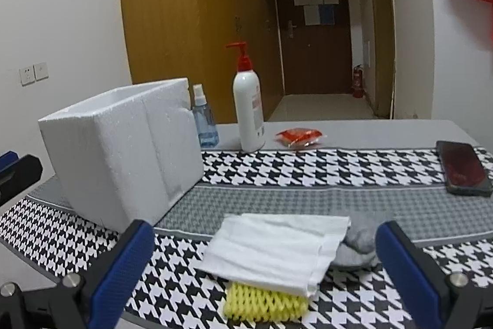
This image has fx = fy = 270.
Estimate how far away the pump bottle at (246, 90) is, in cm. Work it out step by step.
Real size ≈ 20.0 cm
Edge pixels: (240, 41), (254, 151)
Apparent size = √((254 - 240)² + (151 - 41)²) = 111 px
Distance = focal length · real size / apparent size = 270 · 20.0 / 111 = 48.6 cm
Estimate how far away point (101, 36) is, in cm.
132.0
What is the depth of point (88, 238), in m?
0.293
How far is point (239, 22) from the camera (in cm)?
206.0
